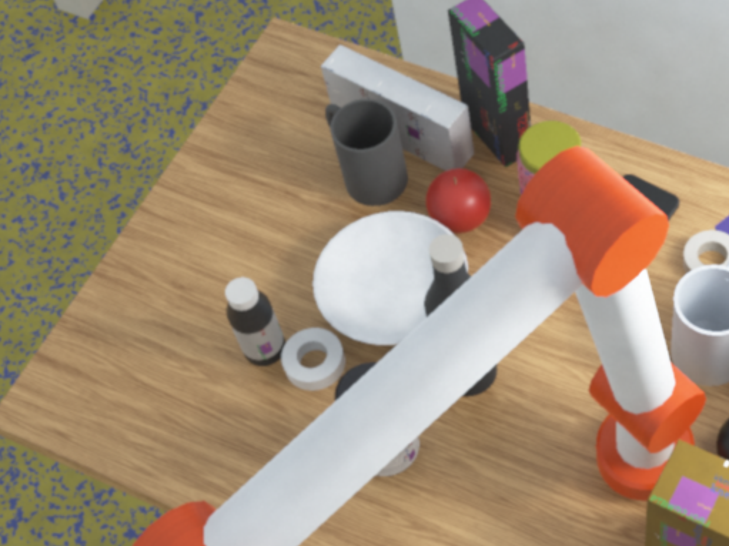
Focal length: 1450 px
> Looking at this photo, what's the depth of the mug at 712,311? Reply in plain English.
The distance from the camera to the mug at 712,311 is 1.45 m.
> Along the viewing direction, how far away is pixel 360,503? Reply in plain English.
In camera coordinates, pixel 360,503 has a depth of 1.42 m.
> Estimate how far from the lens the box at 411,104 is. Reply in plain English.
The box at 411,104 has a depth from the camera of 1.56 m.
